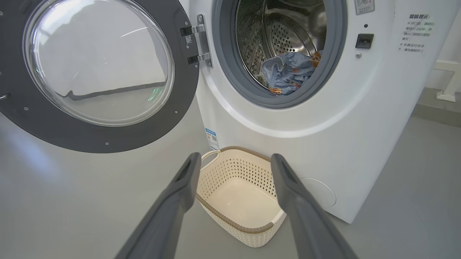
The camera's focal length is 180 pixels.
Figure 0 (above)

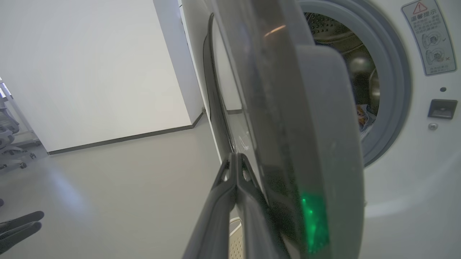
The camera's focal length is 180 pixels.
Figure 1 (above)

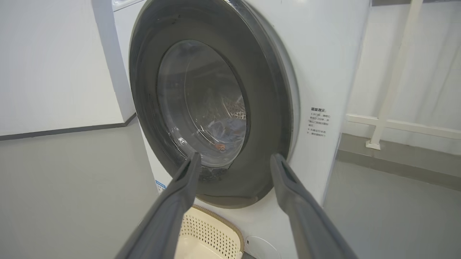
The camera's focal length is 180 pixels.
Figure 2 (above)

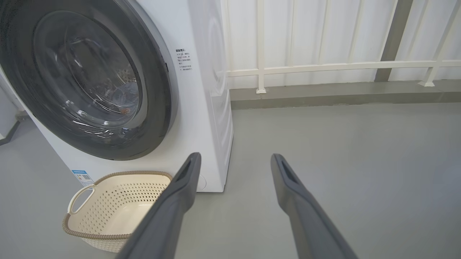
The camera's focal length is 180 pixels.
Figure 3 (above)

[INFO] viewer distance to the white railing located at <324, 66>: 1153 millimeters
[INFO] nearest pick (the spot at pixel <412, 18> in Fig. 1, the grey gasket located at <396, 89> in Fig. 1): the spot at pixel <412, 18> in Fig. 1
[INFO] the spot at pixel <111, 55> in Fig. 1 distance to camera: 1330 millimeters
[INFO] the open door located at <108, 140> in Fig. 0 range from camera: 462 millimeters
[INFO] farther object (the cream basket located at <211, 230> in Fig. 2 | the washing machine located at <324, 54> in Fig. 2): the cream basket
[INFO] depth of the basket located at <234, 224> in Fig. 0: 364 millimeters
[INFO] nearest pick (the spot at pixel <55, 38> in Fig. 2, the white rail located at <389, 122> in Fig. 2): the white rail located at <389, 122> in Fig. 2
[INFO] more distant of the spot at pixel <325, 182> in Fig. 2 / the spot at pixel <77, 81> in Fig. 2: the spot at pixel <77, 81> in Fig. 2
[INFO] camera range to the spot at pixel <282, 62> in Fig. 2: 247 millimeters
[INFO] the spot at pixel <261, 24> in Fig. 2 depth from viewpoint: 243 millimeters
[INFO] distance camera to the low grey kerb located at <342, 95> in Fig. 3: 1125 millimeters
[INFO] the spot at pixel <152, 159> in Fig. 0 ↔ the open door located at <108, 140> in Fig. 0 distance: 342 millimeters
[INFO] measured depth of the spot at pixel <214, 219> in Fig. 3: 542 millimeters
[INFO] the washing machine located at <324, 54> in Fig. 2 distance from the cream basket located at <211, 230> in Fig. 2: 530 millimeters
